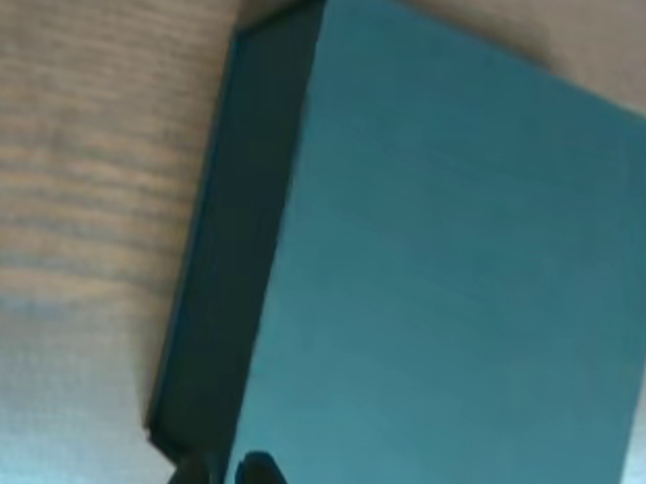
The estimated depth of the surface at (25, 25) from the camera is 25.1 cm.
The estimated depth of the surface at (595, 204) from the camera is 30.4 cm.
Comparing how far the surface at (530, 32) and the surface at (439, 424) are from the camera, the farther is the surface at (530, 32).
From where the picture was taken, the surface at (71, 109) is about 26.2 cm away.
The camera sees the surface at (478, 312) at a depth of 27.2 cm.
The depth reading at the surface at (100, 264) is 27.1 cm.
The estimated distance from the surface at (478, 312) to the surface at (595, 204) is 7.7 cm.
